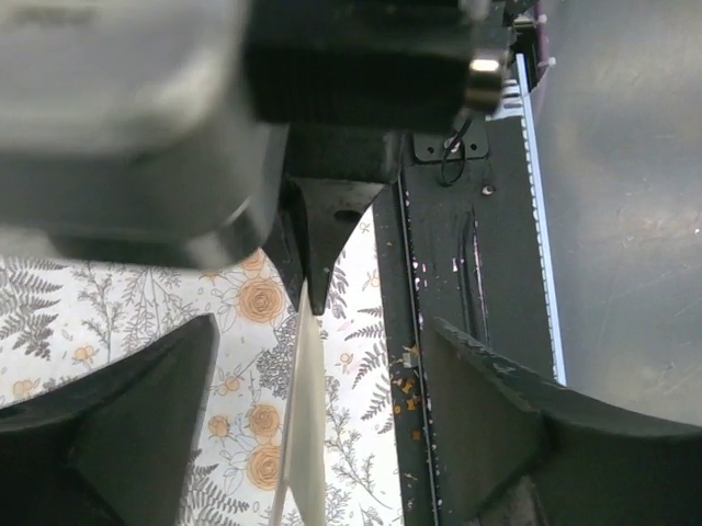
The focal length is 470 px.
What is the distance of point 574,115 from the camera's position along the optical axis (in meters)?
0.461

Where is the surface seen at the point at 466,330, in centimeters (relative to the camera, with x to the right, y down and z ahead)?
(10.4, 6.1, 43.5)

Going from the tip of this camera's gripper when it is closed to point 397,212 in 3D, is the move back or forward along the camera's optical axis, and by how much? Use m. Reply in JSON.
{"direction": "forward", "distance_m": 0.293}

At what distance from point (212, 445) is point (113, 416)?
0.363 meters

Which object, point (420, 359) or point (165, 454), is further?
point (420, 359)

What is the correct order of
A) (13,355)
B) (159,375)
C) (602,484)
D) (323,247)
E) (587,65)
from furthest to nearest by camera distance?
(587,65) > (13,355) > (323,247) > (159,375) > (602,484)

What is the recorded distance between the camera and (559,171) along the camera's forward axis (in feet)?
1.494

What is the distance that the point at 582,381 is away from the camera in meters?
0.443

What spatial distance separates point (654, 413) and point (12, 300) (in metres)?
0.589

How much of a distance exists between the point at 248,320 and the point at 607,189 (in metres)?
0.357

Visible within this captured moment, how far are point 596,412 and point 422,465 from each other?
0.384 m

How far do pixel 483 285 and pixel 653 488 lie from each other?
0.397 m

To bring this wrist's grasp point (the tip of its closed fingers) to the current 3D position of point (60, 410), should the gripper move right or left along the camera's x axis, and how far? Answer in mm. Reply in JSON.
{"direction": "left", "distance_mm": 34}

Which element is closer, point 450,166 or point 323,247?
point 323,247

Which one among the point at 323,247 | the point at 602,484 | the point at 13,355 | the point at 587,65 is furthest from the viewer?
the point at 587,65

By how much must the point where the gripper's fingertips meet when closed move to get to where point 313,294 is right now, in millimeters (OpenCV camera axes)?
(-3, -9, 27)

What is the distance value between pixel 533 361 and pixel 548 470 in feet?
1.311

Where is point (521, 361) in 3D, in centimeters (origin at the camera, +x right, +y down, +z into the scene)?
(15.4, 8.9, 43.6)

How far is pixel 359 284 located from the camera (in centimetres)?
42.9

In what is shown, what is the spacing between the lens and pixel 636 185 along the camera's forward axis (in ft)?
1.518

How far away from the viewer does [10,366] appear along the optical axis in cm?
38.8

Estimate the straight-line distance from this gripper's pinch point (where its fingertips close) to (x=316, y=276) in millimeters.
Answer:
22

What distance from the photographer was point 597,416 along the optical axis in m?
0.074

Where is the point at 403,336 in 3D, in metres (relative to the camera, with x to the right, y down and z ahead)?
(0.047, 0.068, 0.437)

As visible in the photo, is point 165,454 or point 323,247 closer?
point 165,454

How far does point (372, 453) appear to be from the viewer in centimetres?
41.8

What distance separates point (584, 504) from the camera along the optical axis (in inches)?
2.37
